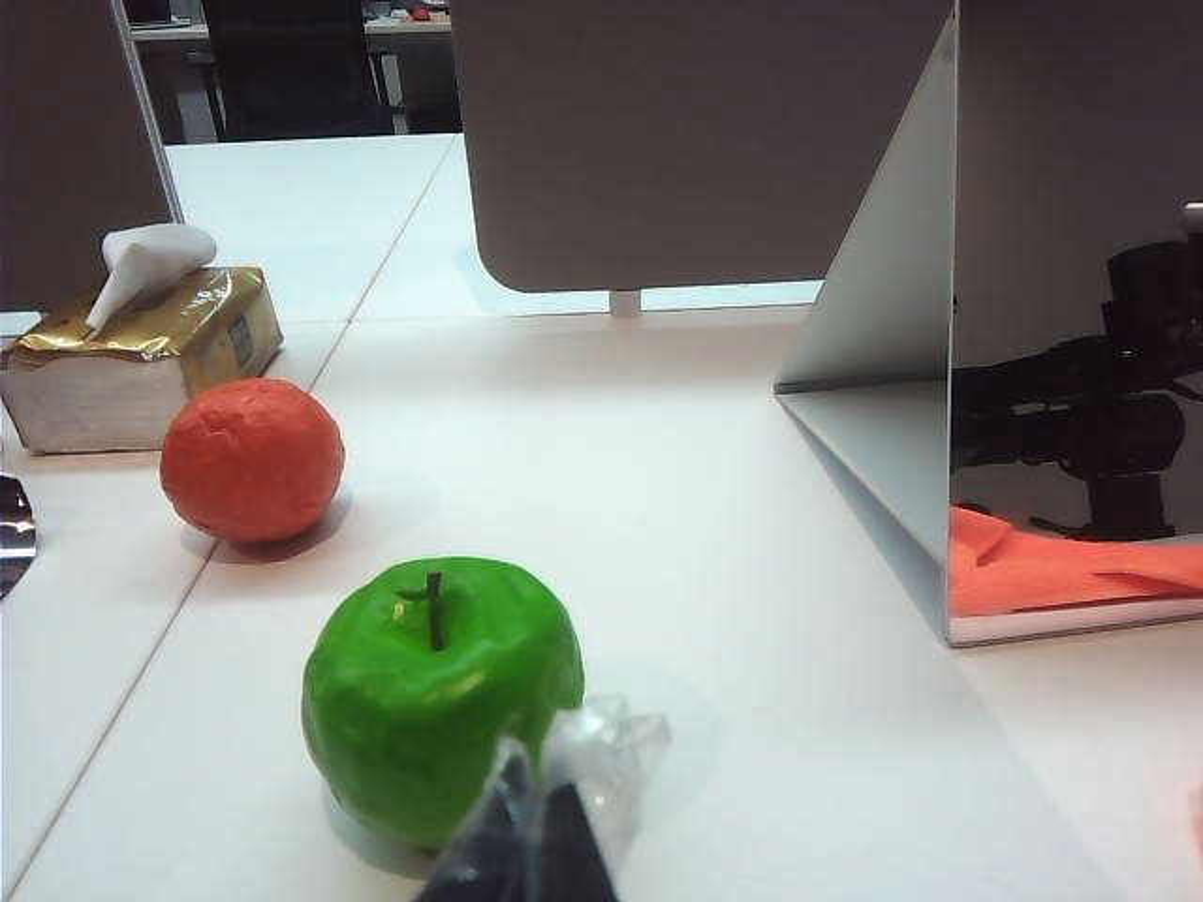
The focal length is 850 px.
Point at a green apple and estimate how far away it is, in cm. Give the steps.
Location: (442, 694)
Edge pixels: (327, 780), (549, 590)
Size in the image = sqrt((549 - 327)**2 + (780 - 590)**2) = 292 px
Real size ~ 7.7 cm
Distance = focal length * real size / size in the image = 850 * 7.7 / 292 = 22.4 cm
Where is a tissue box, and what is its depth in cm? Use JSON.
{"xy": [141, 356], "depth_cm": 43.5}
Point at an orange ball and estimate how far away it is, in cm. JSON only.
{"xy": [254, 461], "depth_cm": 34.9}
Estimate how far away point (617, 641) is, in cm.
32.7
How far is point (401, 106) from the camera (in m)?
2.783
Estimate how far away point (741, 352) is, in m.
0.562
